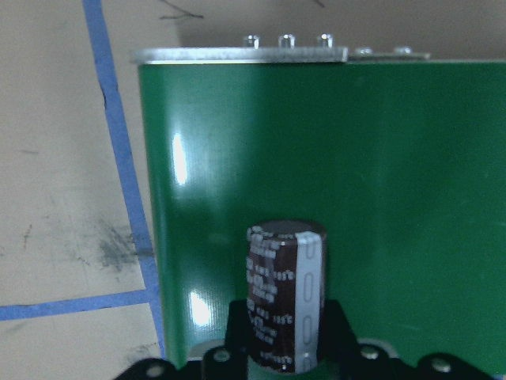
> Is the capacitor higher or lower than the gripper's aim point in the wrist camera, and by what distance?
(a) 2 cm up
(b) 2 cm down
(a)
